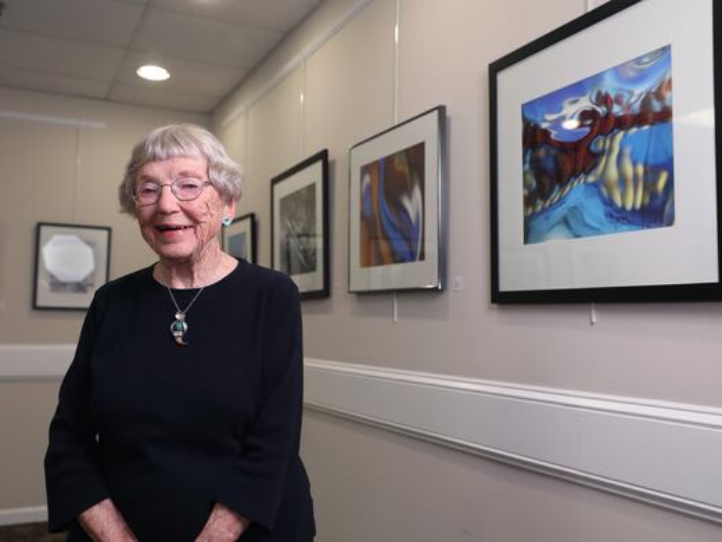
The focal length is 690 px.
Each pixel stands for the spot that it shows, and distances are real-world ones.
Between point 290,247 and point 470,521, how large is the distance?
2.05 metres

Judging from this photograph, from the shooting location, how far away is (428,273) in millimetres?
2544

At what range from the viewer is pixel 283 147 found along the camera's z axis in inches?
163

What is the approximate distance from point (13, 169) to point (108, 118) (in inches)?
31.3

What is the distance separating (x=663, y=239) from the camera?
165cm

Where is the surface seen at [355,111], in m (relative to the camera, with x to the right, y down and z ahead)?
(-0.03, -0.75, 3.25)

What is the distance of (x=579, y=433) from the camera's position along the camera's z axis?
1837mm

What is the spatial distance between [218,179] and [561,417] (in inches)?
44.6

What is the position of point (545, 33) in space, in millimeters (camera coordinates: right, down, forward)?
(556, -715, 2069)

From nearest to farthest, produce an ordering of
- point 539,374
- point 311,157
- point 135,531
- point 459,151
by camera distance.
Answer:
point 135,531
point 539,374
point 459,151
point 311,157

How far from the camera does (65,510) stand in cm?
139

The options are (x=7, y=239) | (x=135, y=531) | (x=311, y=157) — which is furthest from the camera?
(x=7, y=239)

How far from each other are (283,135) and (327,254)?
3.42ft

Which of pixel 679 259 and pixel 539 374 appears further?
pixel 539 374

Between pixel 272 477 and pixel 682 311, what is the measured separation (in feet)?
3.33

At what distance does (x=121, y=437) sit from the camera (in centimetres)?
140

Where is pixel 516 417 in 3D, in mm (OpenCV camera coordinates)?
(468, 443, 2068)

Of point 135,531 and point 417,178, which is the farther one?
point 417,178

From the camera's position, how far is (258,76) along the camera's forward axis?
4.53 meters

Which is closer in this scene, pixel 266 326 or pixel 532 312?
pixel 266 326

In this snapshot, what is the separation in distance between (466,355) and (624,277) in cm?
75

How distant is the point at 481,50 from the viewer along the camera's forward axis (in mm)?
2358

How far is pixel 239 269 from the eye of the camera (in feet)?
5.02
